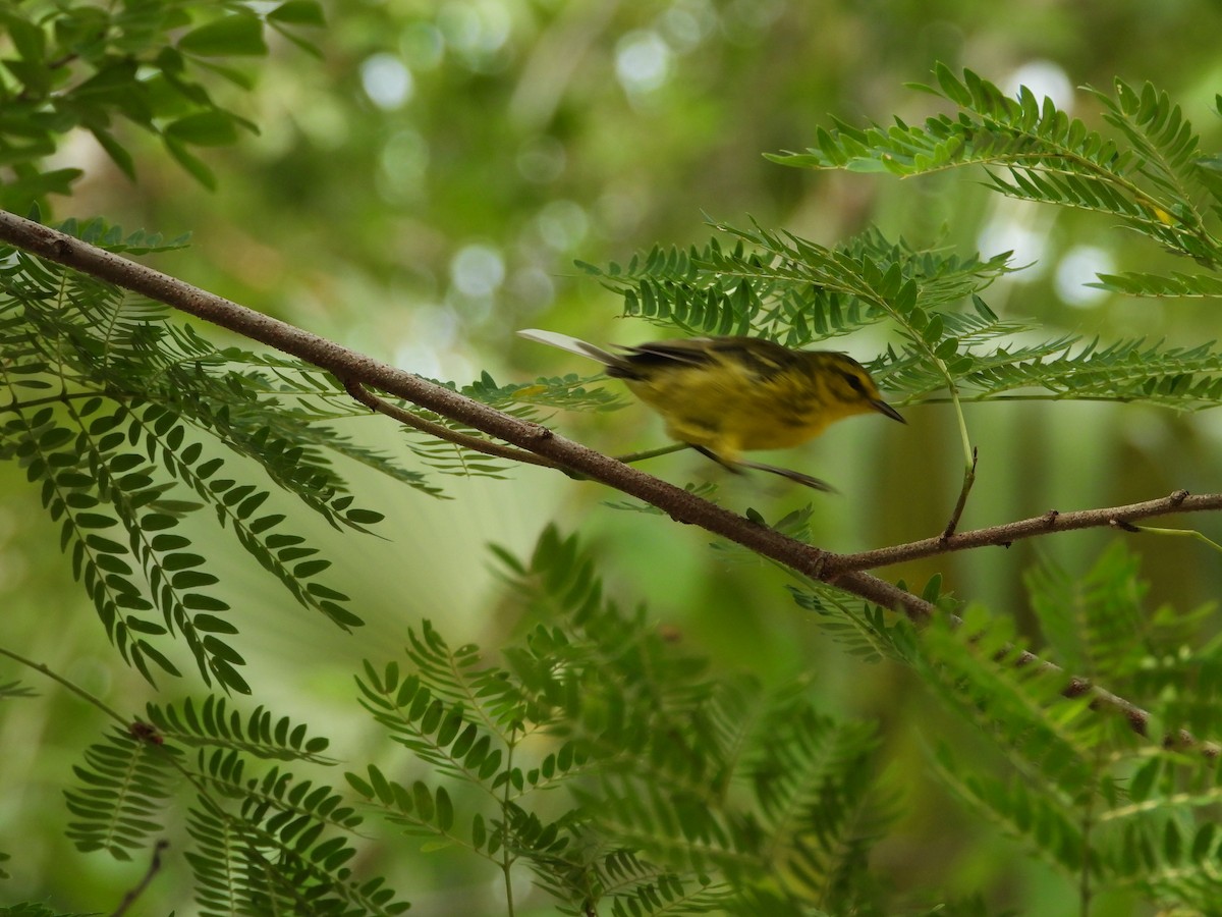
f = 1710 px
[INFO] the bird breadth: 39 mm
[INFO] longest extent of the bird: 120 mm
